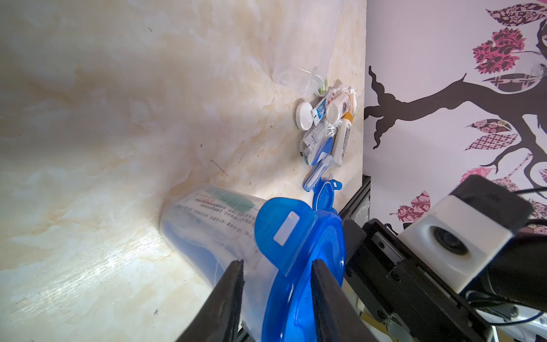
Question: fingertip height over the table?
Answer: The drop is 0.135 meters.

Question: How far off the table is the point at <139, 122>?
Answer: Its height is 0.000 meters.

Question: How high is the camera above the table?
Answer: The camera is at 0.190 meters.

